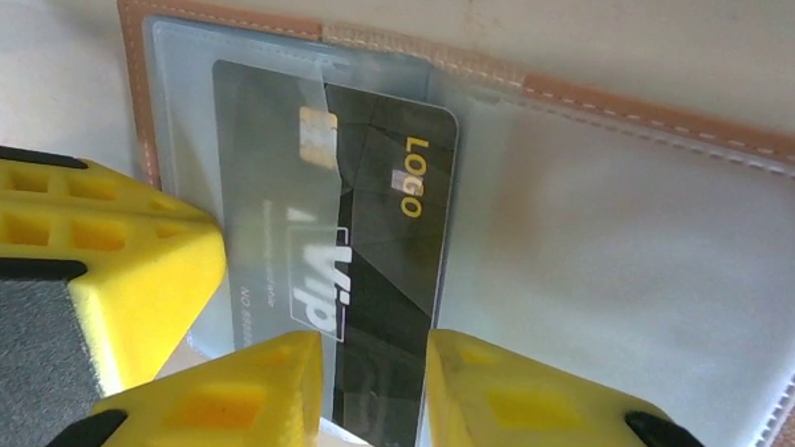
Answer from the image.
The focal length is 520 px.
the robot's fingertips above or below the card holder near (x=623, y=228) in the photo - below
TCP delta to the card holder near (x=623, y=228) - 0.041 meters to the right / 0.025 meters up / 0.004 meters forward
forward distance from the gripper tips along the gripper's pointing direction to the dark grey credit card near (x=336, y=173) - 0.020 meters
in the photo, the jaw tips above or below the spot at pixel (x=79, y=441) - above
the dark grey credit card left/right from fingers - 0.008 meters to the left
